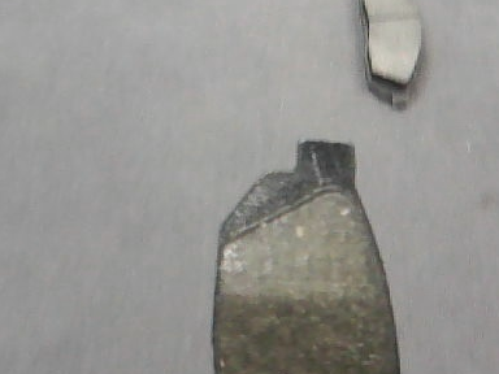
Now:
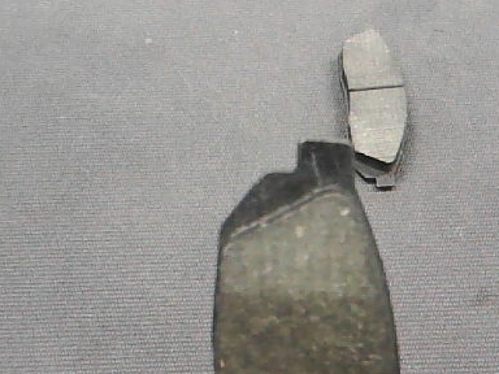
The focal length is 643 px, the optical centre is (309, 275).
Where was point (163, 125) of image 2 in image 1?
[197, 49]
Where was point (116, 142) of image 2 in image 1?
[154, 63]
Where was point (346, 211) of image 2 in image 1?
moved
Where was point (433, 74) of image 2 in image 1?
[446, 8]
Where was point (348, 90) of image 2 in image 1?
[368, 19]
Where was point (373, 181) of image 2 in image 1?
[389, 98]
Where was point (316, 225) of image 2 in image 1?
moved
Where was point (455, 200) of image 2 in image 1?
[464, 117]
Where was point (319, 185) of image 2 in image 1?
moved
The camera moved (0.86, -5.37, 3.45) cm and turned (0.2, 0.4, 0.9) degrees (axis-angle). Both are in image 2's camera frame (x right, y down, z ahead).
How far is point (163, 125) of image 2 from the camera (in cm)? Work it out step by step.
In image 1: (197, 49)
Lens distortion: small
Without the rotation = (197, 49) rotated by (-0.2, -0.4, -0.9) degrees = (189, 53)
Disparity in y = 53 - 125 = -72 px
Pixels from centre = 53 - 275 = -222 px
Depth = (focal length * move down - pixels from centre * move ahead) / disparity = (643 * (-5.37) - (-222) * 3.45) / (-72) = (-3452.91 - (-765.9)) / (-72) = -2687.01 / (-72) = 37.3 cm
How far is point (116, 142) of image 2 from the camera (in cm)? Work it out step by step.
In image 1: (154, 63)
Lens distortion: small
Without the rotation = (154, 63) rotated by (-0.2, -0.4, -0.9) degrees = (146, 68)
Disparity in y = 68 - 142 = -74 px
Pixels from centre = 68 - 275 = -207 px
Depth = (focal length * move down - pixels from centre * move ahead) / disparity = (643 * (-5.37) - (-207) * 3.45) / (-74) = (-3452.91 - (-714.15)) / (-74) = -2738.76 / (-74) = 37.0 cm
